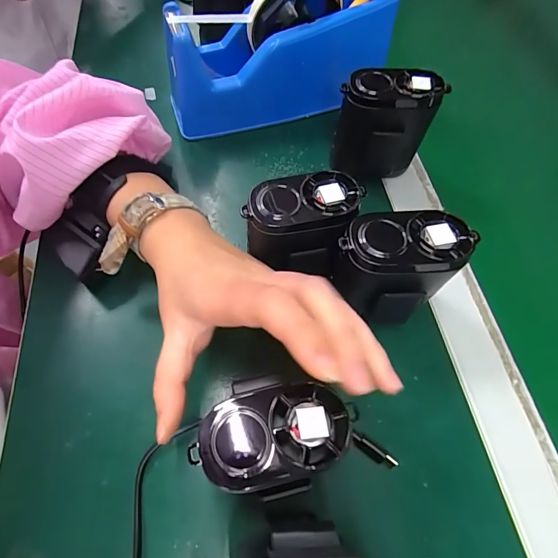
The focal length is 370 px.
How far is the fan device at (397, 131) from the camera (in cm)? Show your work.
Edges: (341, 90), (451, 90)
Physical span ≈ 8.8 cm
Apparent span = 451 - 341 = 110 px
Depth = focal length × physical span / apparent span = 370 × 8.8 / 110 = 29.6 cm
